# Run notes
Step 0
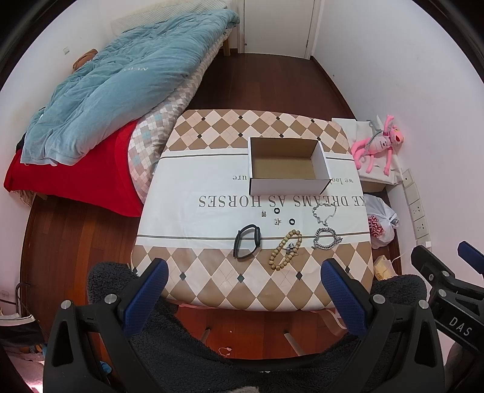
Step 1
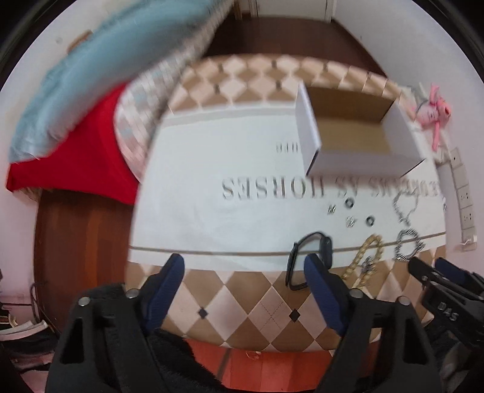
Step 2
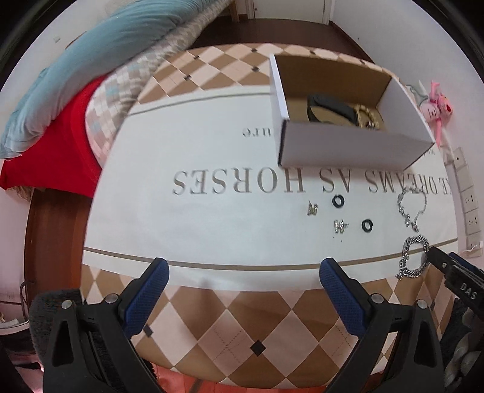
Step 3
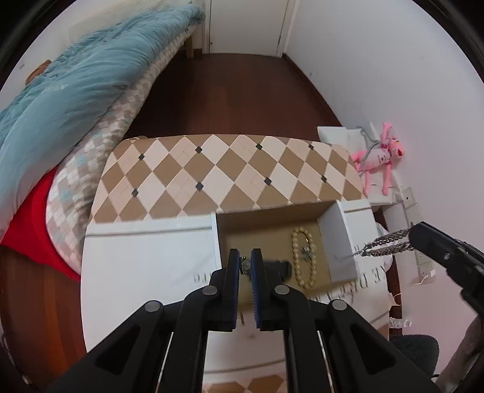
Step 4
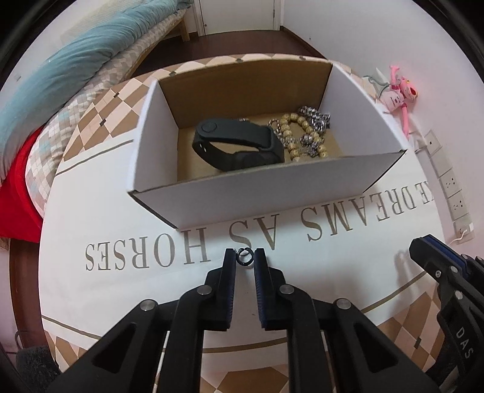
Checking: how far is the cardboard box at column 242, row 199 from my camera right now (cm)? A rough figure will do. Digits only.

12

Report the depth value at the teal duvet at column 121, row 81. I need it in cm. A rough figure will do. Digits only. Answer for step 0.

41

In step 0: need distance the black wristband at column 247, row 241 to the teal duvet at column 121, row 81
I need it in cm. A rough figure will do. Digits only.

64

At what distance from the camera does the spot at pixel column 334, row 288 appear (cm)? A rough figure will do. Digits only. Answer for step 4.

13

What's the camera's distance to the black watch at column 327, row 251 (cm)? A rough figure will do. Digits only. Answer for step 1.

19

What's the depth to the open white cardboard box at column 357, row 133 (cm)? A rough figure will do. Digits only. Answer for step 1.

26

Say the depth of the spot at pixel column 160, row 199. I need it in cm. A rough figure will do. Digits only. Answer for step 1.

26

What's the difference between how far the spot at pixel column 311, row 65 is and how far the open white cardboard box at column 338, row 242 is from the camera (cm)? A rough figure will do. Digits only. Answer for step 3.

96

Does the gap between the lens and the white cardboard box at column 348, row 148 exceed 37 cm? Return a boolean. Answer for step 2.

False

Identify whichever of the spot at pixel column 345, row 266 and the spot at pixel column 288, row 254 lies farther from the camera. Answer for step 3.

spot at pixel column 288, row 254

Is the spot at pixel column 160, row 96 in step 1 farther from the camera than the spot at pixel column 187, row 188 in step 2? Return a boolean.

True

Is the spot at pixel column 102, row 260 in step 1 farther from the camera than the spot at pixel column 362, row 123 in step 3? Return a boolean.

False

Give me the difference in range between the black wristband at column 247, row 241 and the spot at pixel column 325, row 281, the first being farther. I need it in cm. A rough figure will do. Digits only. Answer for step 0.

29

